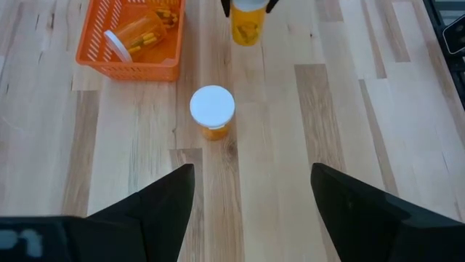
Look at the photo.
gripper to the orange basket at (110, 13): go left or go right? Left
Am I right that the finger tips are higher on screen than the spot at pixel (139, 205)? Yes
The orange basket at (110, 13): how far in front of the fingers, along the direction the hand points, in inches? 9.8 inches
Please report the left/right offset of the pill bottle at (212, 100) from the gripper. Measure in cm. 3.3 centimeters to the left
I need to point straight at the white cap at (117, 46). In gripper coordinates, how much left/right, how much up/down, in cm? 15.5 centimeters to the left; 5.8 centimeters up
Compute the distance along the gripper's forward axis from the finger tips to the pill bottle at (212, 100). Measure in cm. 14.0 centimeters
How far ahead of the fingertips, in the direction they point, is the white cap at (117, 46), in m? 0.210 meters
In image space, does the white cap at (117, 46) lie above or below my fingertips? Above
